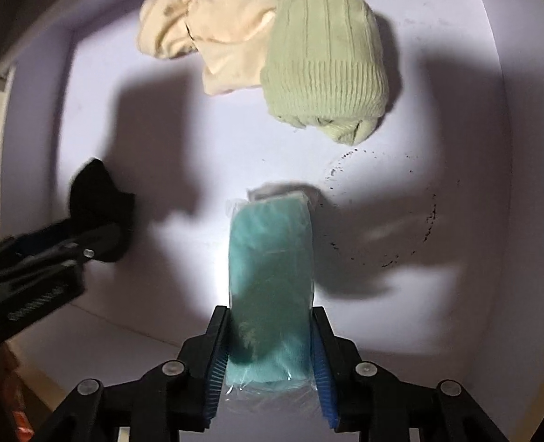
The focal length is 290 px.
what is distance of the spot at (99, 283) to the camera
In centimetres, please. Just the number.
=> 28
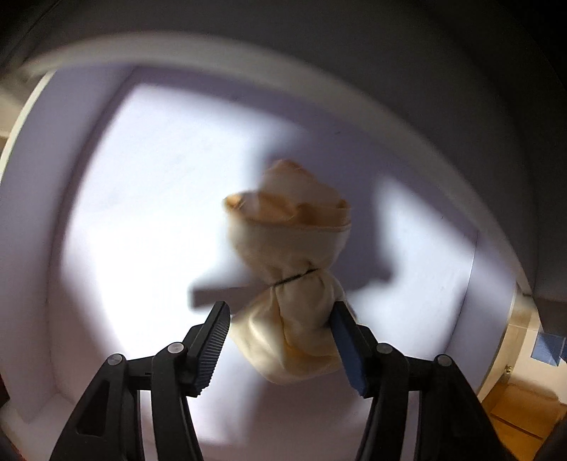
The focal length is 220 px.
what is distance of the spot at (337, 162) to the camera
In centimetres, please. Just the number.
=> 13
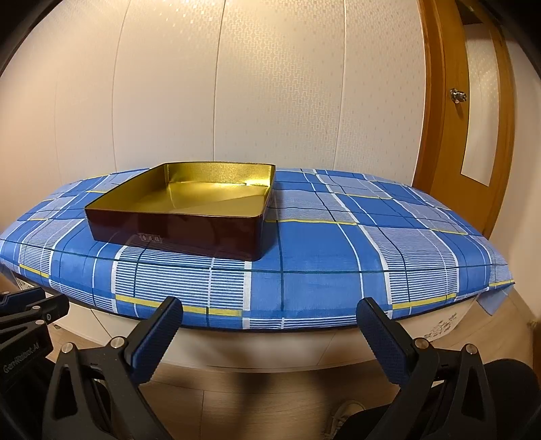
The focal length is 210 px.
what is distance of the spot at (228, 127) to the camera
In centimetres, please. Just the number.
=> 53
